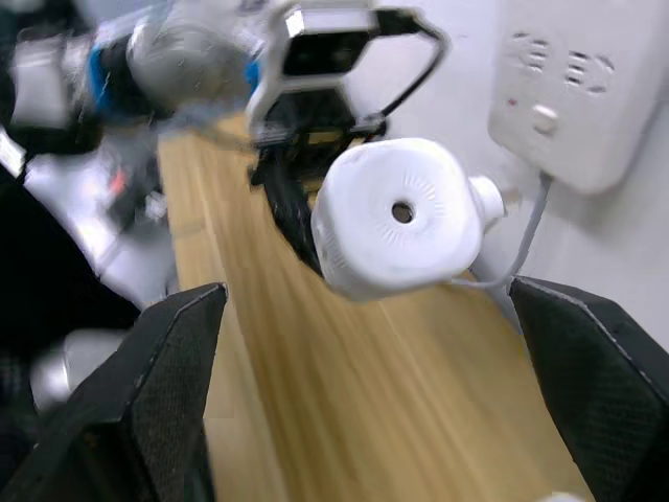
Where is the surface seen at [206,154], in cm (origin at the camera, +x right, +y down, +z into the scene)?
(-19.3, -13.9, 59.1)

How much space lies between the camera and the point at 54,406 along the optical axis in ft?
1.181

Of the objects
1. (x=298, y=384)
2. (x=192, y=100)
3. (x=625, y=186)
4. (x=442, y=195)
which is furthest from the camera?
(x=298, y=384)

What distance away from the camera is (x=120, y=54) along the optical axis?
267 mm

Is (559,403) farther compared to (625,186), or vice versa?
(625,186)

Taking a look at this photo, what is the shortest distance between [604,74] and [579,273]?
159 mm

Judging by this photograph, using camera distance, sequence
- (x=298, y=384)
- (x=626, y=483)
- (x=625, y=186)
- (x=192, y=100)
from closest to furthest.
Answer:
(x=626, y=483) → (x=625, y=186) → (x=192, y=100) → (x=298, y=384)

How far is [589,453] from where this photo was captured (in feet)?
0.237

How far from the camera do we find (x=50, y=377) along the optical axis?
380 millimetres

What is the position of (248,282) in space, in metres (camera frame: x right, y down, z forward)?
(-0.096, 0.037, 0.435)

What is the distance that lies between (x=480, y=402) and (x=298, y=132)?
26.4 centimetres

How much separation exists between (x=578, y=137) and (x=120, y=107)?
297mm

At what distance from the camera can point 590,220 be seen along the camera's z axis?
0.270 m

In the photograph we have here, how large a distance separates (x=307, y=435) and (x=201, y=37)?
30.8 cm

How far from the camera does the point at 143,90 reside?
0.277m

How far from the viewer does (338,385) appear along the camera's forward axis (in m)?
0.358

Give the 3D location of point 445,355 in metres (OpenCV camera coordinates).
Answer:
(0.097, 0.095, 0.362)

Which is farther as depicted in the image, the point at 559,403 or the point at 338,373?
the point at 338,373

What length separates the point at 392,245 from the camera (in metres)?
0.136

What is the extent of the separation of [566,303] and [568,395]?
0.018 metres

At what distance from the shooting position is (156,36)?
256 millimetres

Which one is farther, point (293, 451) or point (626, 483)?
point (293, 451)

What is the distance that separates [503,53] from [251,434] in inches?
13.18
